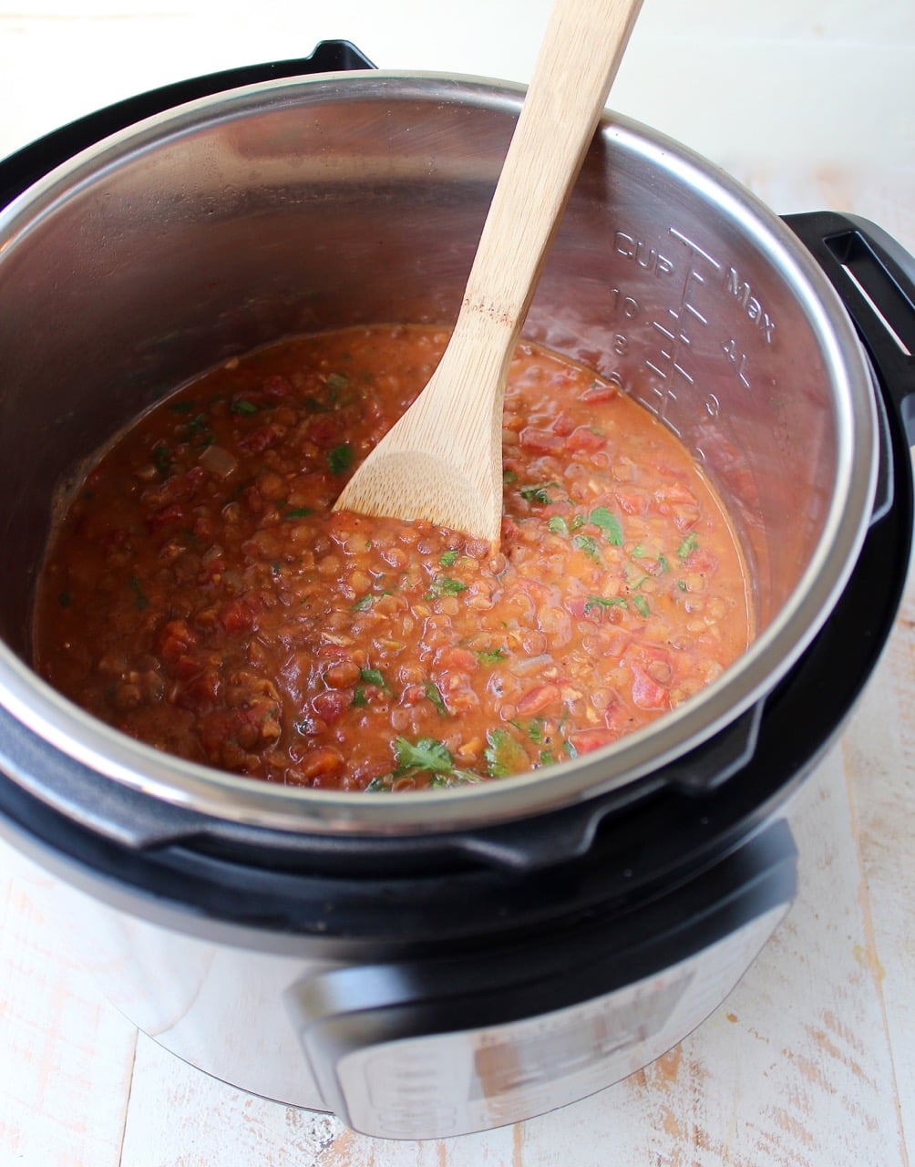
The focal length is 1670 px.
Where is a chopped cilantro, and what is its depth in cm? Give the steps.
Pixel: (425, 765)
Edges: (395, 759), (478, 775)
Span in the image = sqrt((478 - 395)**2 + (775 - 759)**2) = 85 px
Physical span ~ 2.6 cm
Distance from the camera = focal length * physical span / span in the image = 1670 * 2.6 / 85 = 51.1 cm
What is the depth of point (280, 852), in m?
0.409
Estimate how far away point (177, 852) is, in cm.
41.2
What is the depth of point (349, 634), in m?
0.543
